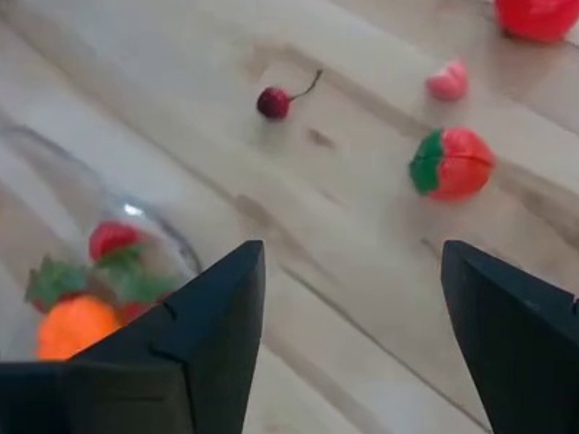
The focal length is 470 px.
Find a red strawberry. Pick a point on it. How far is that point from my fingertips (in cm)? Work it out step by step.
Where the fingertips would meet: pixel (365, 260), depth ≈ 10.9 cm
Red strawberry: pixel (114, 234), depth ≈ 31.1 cm
Ahead = object depth - fingertip depth = 31.1 - 10.9 = 20.2 cm
Right of the fingertips ≈ -14.7 cm
Down from the fingertips ≈ 1.8 cm
Total distance = √(ahead² + right² + down²) = √(20.2² + (-14.7)² + 1.8²) = 25.0 cm
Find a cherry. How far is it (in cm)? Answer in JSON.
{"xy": [273, 104], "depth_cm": 32.1}
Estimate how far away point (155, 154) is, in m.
0.352
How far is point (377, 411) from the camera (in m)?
0.269
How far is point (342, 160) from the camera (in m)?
0.318
